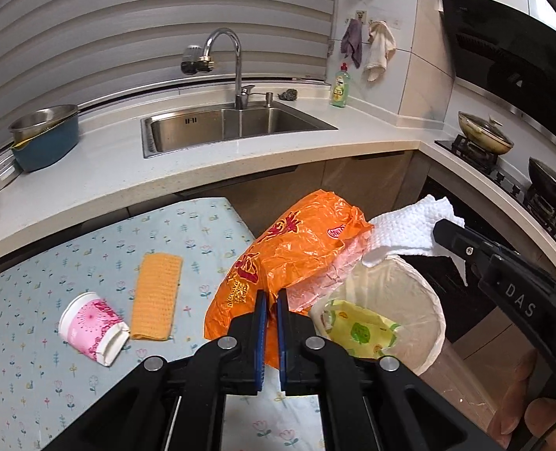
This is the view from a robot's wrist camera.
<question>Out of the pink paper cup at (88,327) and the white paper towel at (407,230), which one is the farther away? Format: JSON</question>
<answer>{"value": "pink paper cup"}</answer>
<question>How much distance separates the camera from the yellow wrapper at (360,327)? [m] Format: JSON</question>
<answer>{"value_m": 0.391}</answer>
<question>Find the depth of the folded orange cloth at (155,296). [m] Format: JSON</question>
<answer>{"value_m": 0.277}</answer>
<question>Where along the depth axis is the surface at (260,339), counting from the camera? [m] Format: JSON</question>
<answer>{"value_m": 0.078}</answer>
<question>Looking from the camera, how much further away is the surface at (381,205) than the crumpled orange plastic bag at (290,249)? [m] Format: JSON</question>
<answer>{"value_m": 0.855}</answer>
